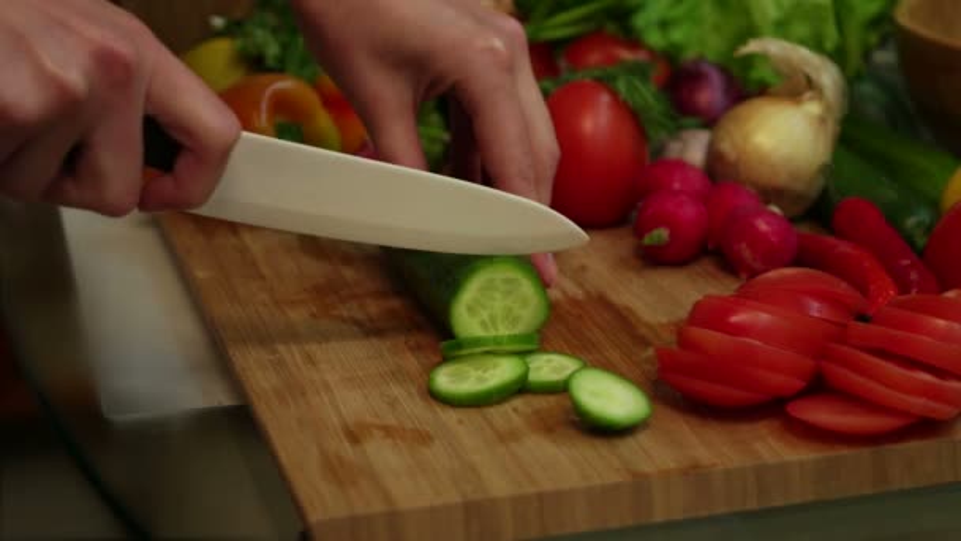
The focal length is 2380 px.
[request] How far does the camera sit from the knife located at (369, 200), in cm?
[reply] 98.9 cm
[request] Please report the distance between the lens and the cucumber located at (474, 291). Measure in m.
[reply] 1.011 m
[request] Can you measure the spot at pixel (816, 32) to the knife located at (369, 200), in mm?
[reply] 403 mm
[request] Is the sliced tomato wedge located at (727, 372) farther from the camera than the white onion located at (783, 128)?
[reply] No
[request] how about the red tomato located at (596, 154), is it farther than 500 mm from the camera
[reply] Yes
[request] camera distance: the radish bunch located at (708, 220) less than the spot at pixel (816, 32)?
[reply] Yes
